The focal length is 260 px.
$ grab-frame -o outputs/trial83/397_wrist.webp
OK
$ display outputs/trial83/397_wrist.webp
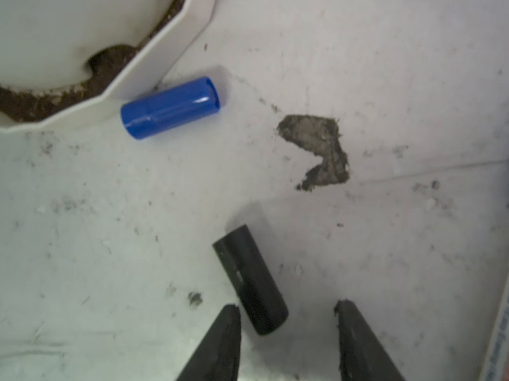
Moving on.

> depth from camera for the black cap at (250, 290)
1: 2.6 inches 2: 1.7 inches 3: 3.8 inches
3: 3.8 inches
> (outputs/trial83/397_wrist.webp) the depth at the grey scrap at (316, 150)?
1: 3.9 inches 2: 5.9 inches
1: 3.9 inches
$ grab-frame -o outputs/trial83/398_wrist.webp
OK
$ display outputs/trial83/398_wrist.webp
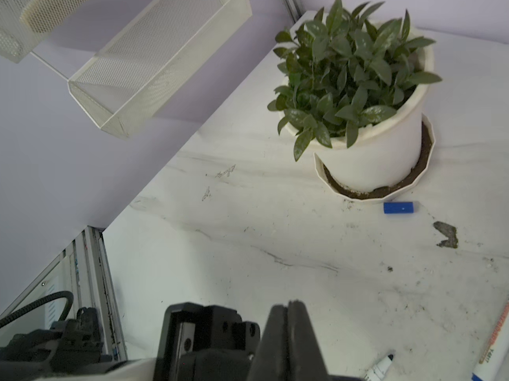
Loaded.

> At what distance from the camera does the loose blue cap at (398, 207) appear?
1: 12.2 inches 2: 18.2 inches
1: 12.2 inches
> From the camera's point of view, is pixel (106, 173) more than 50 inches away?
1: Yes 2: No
2: No
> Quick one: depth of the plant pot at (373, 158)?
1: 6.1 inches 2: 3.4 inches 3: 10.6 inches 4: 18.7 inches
3: 10.6 inches
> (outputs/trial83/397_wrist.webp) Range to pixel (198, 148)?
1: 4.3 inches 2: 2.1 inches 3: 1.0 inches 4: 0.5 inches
1: 4.3 inches
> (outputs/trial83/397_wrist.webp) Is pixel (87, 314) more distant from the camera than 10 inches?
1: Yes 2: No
2: No
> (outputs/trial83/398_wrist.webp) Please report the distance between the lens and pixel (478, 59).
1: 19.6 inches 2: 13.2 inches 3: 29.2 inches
2: 13.2 inches
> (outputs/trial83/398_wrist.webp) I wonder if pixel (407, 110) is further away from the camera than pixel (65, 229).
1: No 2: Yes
1: No
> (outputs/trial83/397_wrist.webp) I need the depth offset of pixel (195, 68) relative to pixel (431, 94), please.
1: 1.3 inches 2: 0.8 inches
2: 0.8 inches
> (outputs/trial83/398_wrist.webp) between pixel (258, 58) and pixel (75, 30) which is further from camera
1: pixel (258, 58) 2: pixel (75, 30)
1: pixel (258, 58)
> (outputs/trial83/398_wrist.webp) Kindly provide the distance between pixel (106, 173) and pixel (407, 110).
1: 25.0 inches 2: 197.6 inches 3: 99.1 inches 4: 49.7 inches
1: 25.0 inches
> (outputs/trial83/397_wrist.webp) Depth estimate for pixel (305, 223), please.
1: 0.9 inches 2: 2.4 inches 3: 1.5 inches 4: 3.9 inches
4: 3.9 inches
